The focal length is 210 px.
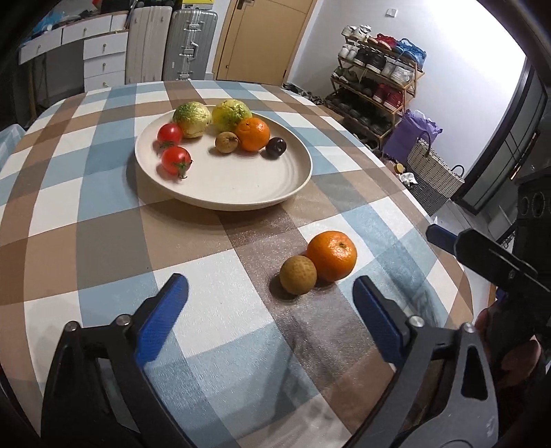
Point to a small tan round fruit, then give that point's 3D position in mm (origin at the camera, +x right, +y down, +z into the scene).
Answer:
(298,275), at (19, 40, 140)

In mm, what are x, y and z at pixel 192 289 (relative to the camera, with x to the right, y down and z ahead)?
(-54, 51, 134)

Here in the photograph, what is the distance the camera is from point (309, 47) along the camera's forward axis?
188.2 centimetres

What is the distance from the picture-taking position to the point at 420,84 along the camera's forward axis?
1083 mm

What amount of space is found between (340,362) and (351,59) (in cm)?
181.0

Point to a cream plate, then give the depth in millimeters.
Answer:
(224, 193), 198 millimeters

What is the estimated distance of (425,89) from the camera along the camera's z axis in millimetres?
1069

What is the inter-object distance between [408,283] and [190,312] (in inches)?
8.67

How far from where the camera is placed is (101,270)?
4.57 inches

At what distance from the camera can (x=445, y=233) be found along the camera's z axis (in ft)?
0.499

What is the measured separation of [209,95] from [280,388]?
466mm

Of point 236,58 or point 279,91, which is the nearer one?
point 279,91

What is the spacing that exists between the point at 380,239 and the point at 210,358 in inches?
8.50

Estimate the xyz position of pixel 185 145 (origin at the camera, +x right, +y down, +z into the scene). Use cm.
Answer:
(-10.1, -8.3, 22.9)

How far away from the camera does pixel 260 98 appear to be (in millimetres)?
429

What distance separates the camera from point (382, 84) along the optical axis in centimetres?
116.5

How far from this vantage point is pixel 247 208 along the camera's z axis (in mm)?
170

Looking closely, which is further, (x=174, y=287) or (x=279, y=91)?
(x=279, y=91)

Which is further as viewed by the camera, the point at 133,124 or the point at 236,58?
the point at 236,58
